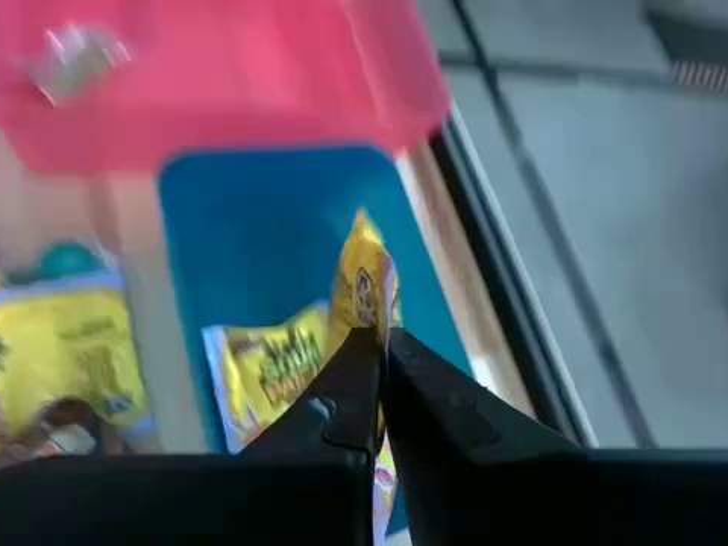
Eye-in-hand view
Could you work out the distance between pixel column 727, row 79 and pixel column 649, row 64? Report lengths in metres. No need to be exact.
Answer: 0.56
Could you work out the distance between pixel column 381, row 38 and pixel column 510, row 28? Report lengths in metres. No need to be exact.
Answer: 1.92
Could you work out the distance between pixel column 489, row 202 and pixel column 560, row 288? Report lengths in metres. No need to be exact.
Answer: 1.31
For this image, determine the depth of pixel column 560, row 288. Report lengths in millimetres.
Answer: 1561
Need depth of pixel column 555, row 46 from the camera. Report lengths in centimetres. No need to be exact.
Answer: 210
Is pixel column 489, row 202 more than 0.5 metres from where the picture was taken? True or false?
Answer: false
